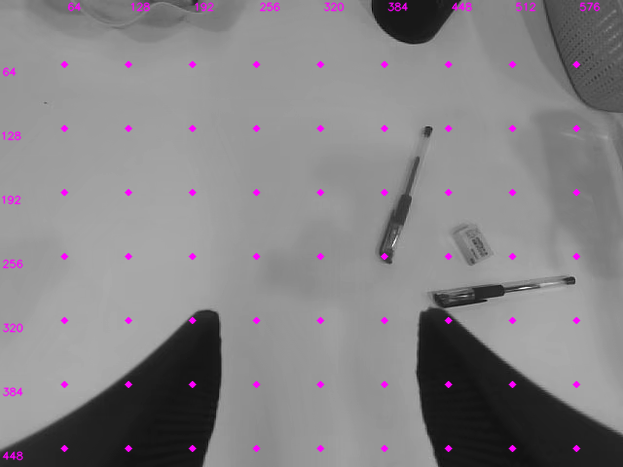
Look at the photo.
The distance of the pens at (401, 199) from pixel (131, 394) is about 36.9 centimeters.
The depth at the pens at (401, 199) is 43.0 centimeters.
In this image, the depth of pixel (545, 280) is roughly 45.2 centimeters.
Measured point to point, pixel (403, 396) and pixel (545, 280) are 18.4 centimeters apart.
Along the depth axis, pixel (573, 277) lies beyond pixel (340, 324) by 7.8 centimeters.
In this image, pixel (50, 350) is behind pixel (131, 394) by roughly 23.9 centimeters.
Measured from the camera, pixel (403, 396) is 37.6 centimeters away.
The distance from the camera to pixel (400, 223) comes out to 42.1 centimeters.
